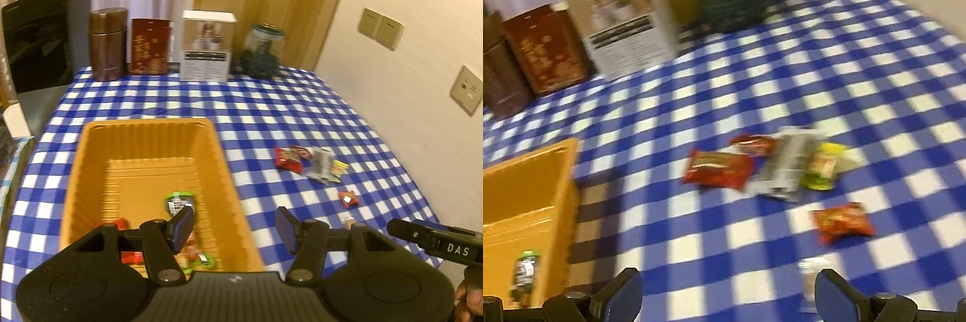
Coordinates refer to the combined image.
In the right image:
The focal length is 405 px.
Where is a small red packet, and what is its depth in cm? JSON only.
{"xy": [843, 221], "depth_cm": 30.3}
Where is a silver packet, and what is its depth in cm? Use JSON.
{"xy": [786, 163], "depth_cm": 36.0}
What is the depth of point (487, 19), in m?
0.590
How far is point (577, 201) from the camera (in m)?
0.449
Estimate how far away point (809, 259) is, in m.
0.306
